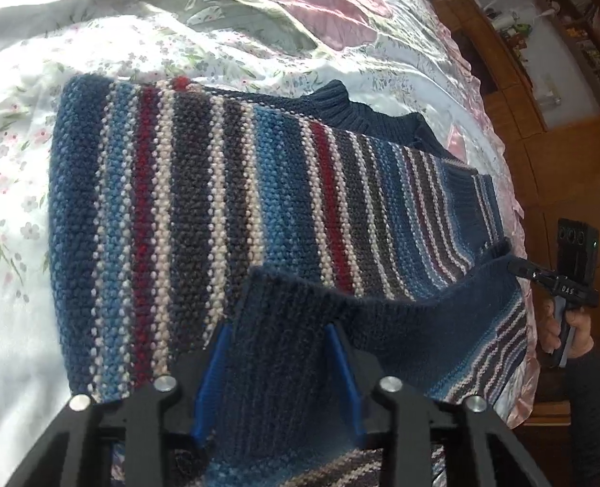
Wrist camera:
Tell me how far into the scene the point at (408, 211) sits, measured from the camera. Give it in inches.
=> 9 inches
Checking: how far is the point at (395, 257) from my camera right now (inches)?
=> 8 inches
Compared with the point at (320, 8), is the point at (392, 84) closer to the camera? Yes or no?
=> no
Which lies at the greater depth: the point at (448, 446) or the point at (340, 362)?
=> the point at (340, 362)
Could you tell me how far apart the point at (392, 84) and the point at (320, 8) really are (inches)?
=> 5 inches
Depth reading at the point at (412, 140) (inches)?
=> 11 inches
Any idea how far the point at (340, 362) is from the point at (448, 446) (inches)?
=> 2 inches
